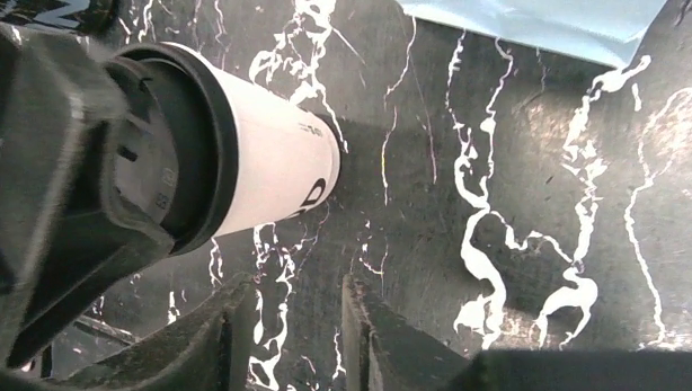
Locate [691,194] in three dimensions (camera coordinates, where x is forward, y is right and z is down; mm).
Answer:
(214, 146, 0)

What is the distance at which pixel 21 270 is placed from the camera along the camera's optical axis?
0.105 metres

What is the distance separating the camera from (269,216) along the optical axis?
23.5 centimetres

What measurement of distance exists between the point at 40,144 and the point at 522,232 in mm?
213

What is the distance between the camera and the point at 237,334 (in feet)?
0.392

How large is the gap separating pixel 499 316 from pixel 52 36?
0.739 feet

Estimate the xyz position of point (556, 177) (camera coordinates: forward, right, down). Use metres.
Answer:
(0.238, 0.099, -0.008)

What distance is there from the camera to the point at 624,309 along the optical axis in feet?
0.733

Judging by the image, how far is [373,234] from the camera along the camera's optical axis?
27.9 cm

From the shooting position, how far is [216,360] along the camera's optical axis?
0.094 meters

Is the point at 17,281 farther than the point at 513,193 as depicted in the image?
No

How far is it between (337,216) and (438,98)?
3.44 inches

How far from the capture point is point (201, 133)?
177 mm

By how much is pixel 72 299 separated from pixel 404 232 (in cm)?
17.1

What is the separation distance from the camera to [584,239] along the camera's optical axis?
23.2 cm

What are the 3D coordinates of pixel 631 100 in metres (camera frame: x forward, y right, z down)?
(0.225, 0.126, -0.042)

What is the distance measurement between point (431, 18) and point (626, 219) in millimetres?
136

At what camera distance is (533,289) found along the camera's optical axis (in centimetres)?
24.1

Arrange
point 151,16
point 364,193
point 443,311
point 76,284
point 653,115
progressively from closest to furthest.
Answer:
point 76,284 → point 653,115 → point 443,311 → point 364,193 → point 151,16

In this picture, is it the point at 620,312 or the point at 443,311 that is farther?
the point at 443,311

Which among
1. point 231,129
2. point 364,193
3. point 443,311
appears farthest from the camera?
point 364,193

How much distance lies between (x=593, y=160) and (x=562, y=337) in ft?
0.277
